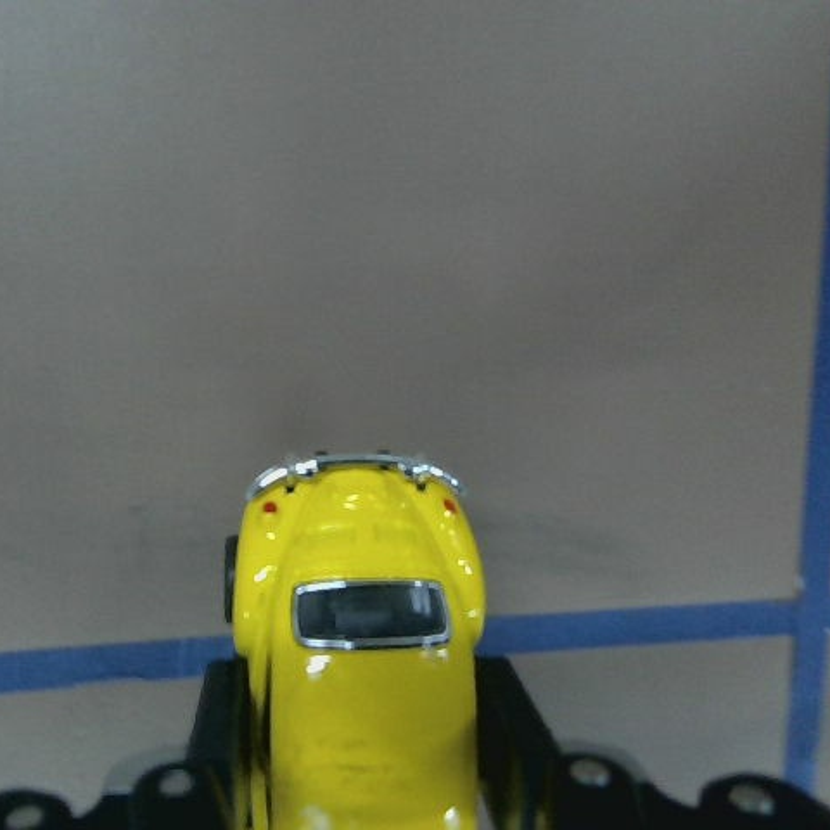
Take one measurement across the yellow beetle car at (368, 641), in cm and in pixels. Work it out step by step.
Physical span ≈ 4.2 cm
Opposite edges: (234, 641), (478, 641)
Apparent span = 478 - 234 = 244 px
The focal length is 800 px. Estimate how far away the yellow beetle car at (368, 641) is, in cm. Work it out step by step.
Distance = focal length × physical span / apparent span = 800 × 4.2 / 244 = 13.8 cm
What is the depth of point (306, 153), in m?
0.178
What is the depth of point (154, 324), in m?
0.179
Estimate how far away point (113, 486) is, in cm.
18.3
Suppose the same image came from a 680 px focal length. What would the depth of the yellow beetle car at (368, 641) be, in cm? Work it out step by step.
Distance = focal length × physical span / apparent span = 680 × 4.2 / 244 = 11.7 cm
